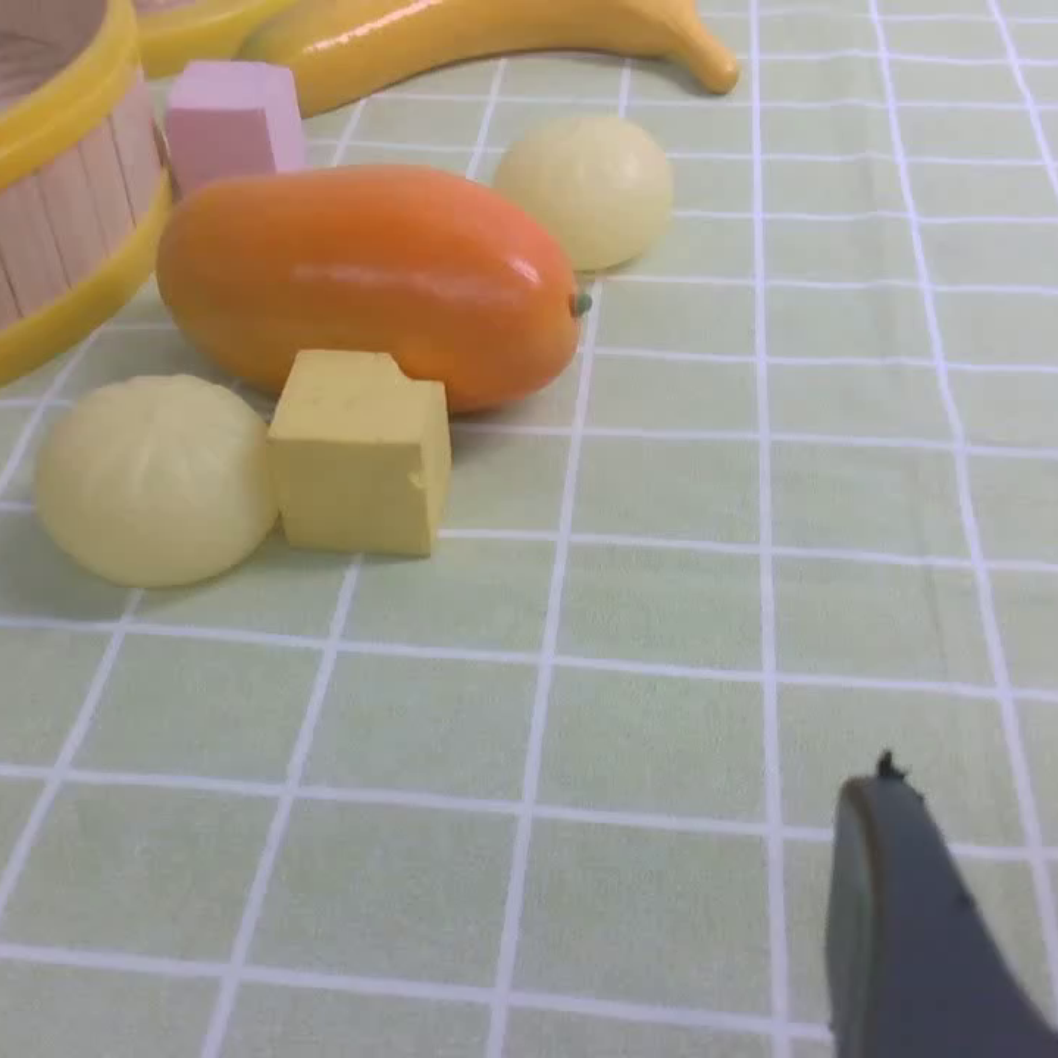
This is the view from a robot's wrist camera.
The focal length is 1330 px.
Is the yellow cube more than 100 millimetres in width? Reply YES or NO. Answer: NO.
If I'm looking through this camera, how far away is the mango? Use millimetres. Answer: I'd estimate 311 millimetres.
